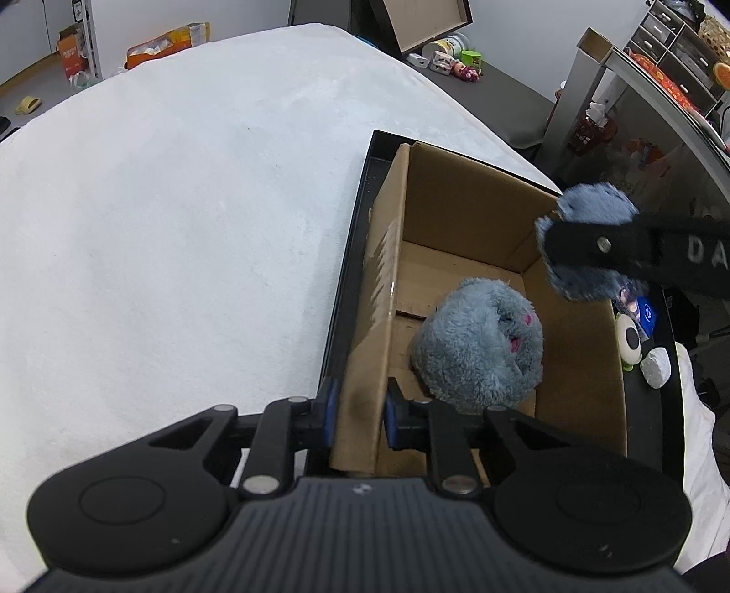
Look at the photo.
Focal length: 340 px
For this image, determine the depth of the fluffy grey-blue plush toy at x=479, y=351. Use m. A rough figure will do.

0.18

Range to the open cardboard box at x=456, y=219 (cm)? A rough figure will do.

25

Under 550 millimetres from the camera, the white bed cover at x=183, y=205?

Yes

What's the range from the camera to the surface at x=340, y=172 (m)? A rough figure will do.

0.31

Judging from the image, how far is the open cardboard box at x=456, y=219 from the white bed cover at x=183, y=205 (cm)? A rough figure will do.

23

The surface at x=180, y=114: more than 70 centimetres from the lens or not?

No

